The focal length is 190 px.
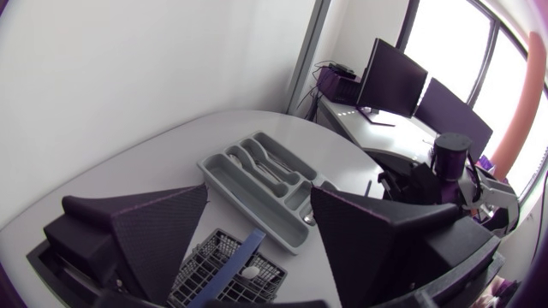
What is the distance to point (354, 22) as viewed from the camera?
5.429 feet

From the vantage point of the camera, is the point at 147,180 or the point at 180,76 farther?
the point at 180,76

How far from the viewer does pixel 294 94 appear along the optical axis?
3.100ft

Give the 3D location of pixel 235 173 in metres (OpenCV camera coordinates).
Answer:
(-0.088, 0.096, 0.545)

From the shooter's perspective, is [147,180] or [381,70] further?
[381,70]

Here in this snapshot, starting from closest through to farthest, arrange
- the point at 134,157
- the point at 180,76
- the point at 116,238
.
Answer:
1. the point at 116,238
2. the point at 134,157
3. the point at 180,76

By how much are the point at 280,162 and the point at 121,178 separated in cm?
52.1

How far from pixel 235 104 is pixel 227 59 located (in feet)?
0.896

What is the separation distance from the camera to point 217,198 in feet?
1.641

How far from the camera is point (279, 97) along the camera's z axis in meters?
1.332

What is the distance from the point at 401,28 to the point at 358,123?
1.357m

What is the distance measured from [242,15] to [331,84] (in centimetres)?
81.6

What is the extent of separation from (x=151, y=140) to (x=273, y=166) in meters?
0.437

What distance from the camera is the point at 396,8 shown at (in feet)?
4.323

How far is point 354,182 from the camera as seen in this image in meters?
0.673

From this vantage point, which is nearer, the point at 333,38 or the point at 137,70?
the point at 137,70

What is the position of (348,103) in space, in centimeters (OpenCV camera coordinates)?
(60.8, -27.0, 133.1)

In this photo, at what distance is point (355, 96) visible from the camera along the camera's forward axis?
4.285 feet

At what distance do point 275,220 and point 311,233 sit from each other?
0.103 m

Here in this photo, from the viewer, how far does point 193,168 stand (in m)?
0.560

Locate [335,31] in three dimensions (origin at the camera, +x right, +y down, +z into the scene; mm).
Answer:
(711, -1111, 1679)

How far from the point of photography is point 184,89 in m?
0.656

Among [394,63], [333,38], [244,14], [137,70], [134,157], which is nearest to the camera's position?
[137,70]
